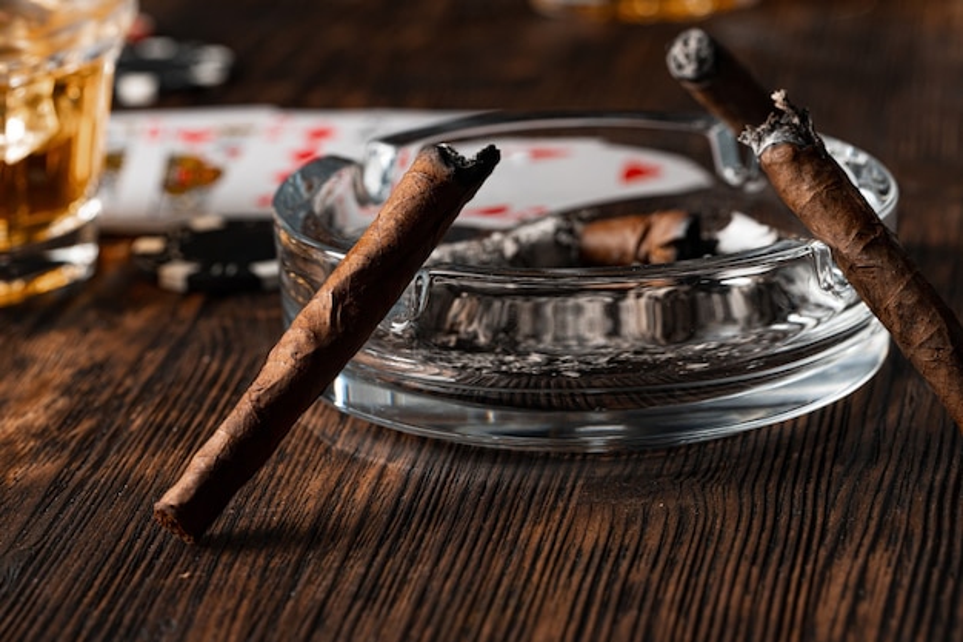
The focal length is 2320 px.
Operator: check: width of the cigar located at (x=326, y=333) < 0.026 metres? (yes/no)
Robot: yes
Operator: What distance is the cigar located at (x=326, y=333) from the camera at? I need it in meters. Just the number.
Robot: 0.382
Operator: Before I go further, how long is the glass ashtray? I need it in meters. Just the number.
Robot: 0.103
